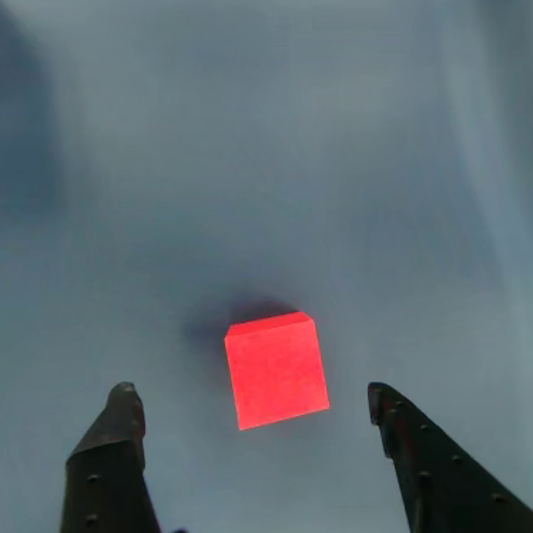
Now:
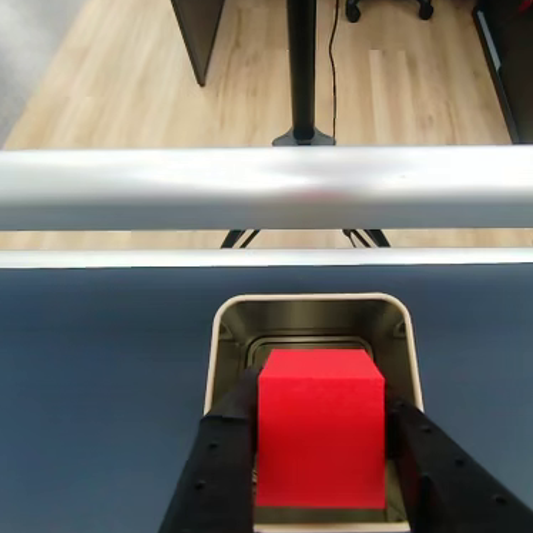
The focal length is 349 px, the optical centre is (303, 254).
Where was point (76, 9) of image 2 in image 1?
out of view
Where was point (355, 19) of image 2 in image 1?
out of view
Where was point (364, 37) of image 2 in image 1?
out of view
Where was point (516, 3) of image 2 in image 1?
out of view
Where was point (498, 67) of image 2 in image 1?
out of view
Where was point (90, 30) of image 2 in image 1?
out of view
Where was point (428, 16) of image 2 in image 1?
out of view
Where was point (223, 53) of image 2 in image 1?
out of view
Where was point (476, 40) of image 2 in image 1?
out of view
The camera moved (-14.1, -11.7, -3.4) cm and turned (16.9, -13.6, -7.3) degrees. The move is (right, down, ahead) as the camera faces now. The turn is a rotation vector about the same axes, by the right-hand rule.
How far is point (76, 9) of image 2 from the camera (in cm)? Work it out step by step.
Match in image 1: out of view, so can't triangulate
Depth: about 168.7 cm
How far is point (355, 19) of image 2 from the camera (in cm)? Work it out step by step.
Match in image 1: out of view, so can't triangulate
Depth: about 172.3 cm
